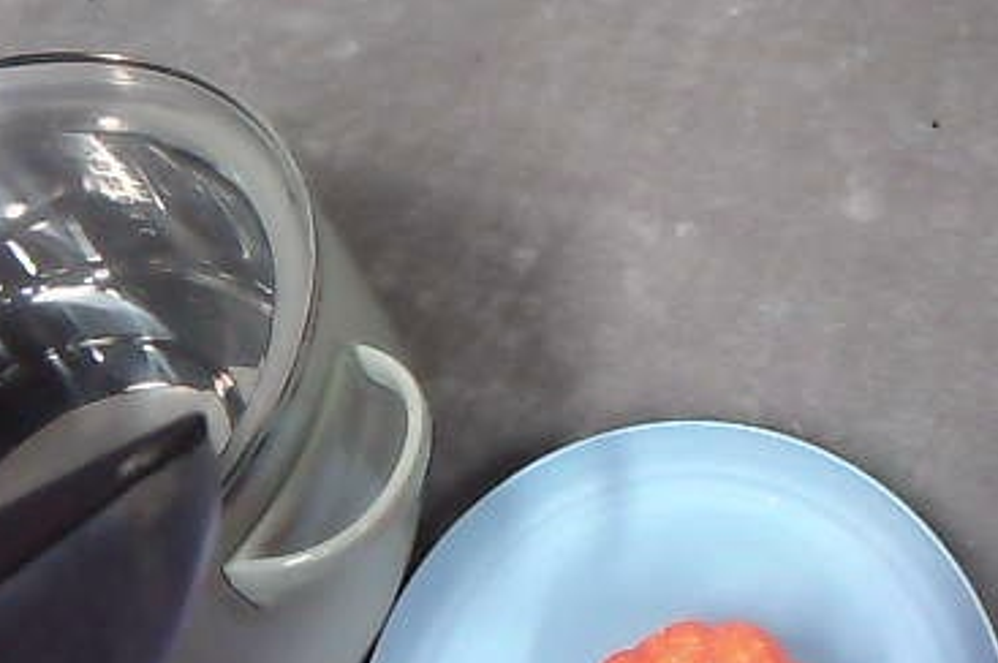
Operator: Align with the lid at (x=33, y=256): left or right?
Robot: Left
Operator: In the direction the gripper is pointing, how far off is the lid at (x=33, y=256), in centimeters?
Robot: 28.9 cm
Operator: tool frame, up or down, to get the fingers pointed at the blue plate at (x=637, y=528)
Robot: Down
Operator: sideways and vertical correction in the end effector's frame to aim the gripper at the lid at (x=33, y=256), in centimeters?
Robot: Left by 21.9 cm; down by 10.2 cm
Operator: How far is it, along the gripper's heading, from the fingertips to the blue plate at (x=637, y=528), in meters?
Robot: 0.247 m
